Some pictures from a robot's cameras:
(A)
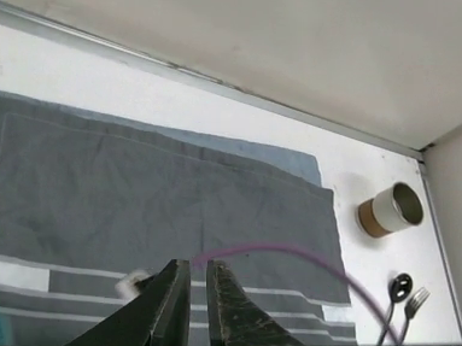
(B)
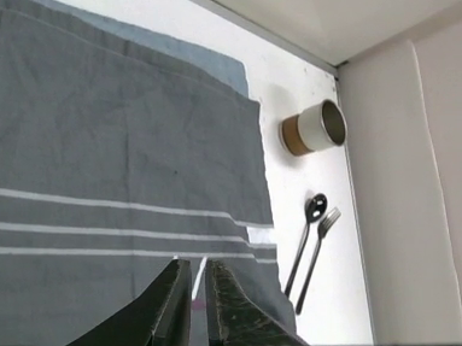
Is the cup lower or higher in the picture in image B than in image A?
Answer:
Higher.
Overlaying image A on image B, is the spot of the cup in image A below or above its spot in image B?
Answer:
Below.
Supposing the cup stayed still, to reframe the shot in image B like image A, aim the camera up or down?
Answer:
Up.
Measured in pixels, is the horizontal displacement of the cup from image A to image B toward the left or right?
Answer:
Left.
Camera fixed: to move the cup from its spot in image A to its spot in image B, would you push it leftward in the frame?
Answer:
Yes.
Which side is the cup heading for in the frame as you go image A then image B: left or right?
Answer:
Left.
